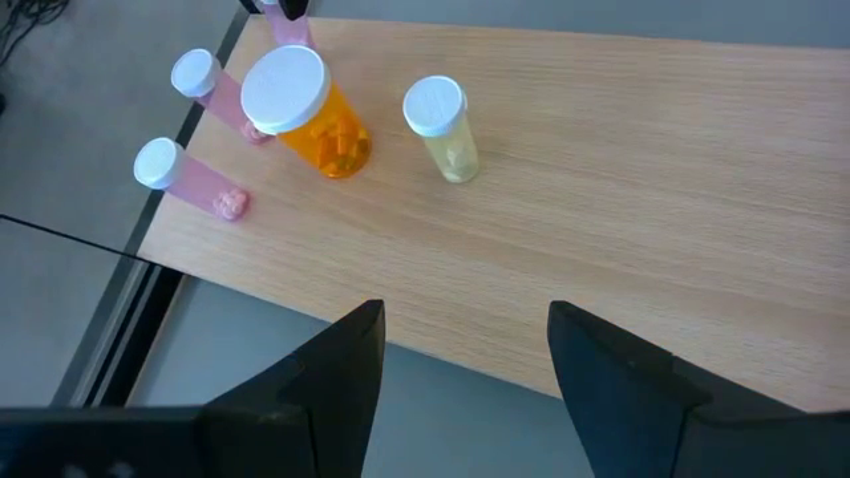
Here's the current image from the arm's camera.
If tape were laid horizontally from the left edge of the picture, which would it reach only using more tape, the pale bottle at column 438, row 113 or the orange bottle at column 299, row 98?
the pale bottle
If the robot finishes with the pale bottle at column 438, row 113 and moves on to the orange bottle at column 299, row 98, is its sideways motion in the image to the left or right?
left
